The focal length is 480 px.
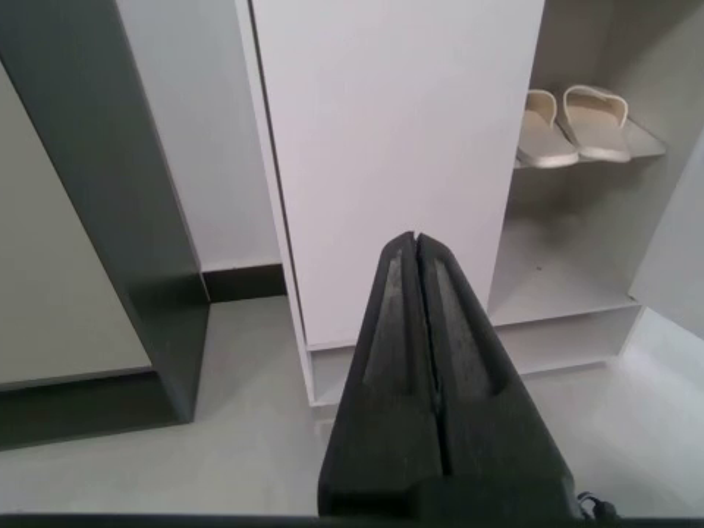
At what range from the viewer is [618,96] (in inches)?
23.11

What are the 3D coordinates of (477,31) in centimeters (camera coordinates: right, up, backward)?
(9.5, 17.6, -36.0)

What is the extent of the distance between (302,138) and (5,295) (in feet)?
1.05

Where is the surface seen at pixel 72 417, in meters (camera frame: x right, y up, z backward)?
(-0.347, -0.191, -0.609)

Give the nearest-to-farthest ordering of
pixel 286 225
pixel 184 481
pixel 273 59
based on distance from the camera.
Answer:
pixel 273 59 < pixel 286 225 < pixel 184 481

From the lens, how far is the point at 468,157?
426 millimetres

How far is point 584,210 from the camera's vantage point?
688 mm

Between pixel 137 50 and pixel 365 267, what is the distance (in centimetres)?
36.9

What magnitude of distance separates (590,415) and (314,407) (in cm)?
36.1

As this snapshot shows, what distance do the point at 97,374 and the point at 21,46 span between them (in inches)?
13.40

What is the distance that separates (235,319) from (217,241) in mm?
127

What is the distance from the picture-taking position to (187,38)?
56.5 centimetres

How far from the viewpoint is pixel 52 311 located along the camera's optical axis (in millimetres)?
480

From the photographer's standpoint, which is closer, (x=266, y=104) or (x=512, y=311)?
(x=266, y=104)

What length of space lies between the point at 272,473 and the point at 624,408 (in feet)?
1.52

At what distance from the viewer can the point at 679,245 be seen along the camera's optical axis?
0.51m

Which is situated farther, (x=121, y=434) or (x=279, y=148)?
(x=121, y=434)

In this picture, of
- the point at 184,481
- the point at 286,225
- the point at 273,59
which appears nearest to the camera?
the point at 273,59

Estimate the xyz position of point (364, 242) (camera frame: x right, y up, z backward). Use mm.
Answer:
(13, 21, -474)

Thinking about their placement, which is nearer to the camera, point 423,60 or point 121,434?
point 423,60

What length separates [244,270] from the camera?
0.78 meters

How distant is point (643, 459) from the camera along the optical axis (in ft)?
1.84

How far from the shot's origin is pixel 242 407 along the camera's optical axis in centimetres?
64.5
